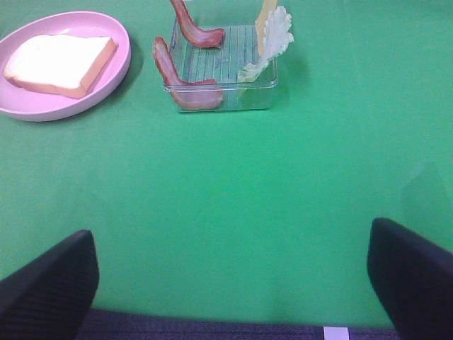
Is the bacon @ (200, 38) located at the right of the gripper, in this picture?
No
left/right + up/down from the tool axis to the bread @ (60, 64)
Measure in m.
0.213 meters to the left; 0.018 meters up
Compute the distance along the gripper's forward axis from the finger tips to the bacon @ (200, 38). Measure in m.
0.435 meters
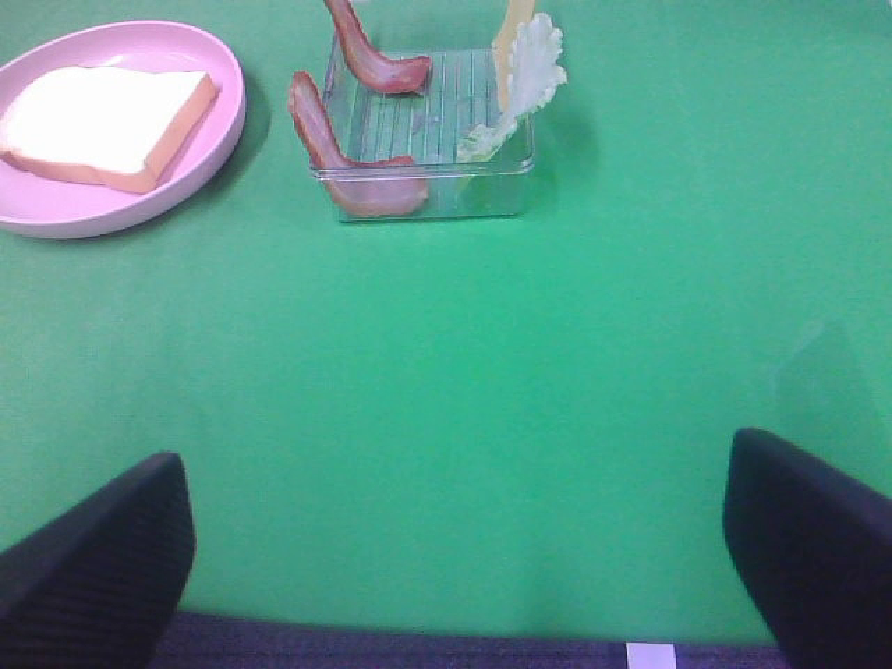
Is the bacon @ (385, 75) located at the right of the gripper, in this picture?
No
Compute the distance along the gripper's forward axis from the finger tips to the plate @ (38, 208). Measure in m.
0.358 meters
